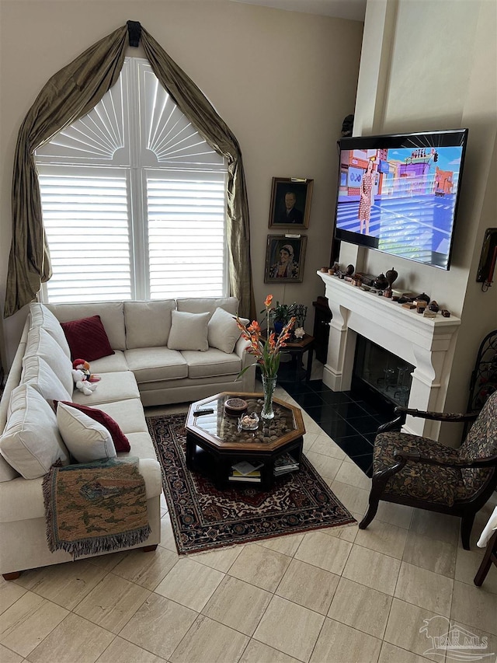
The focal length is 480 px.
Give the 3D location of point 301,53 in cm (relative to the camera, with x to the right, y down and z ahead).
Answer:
(58, -301, 521)

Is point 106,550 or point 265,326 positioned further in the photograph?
point 265,326

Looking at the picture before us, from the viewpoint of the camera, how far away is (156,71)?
4766 millimetres

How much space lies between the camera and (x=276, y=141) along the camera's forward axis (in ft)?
17.8

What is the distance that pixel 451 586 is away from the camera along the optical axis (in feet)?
9.36

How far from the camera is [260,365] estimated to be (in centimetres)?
377

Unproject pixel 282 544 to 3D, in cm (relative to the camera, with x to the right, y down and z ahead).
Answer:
(22, 138, 313)

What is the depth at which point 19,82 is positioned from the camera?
4465 mm

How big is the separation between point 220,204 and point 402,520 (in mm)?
3707

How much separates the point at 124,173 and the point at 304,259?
7.43 feet

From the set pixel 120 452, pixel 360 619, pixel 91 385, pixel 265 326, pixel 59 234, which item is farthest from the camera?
pixel 265 326

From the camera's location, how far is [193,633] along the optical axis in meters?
2.50

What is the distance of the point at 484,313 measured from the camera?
3.72m

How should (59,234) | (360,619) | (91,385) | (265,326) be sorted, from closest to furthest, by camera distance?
(360,619) → (91,385) → (59,234) → (265,326)

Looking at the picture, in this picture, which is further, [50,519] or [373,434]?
[373,434]

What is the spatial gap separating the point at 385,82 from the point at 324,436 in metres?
3.30

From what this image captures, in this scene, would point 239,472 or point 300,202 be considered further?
point 300,202

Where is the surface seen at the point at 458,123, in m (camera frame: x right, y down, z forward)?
(1.58, -1.56, 3.63)

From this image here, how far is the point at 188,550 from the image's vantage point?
3.03 meters

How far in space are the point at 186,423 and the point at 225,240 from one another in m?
2.53

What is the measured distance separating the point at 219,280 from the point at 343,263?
1450 millimetres

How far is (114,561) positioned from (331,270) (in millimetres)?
3493

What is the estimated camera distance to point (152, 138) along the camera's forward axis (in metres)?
5.03
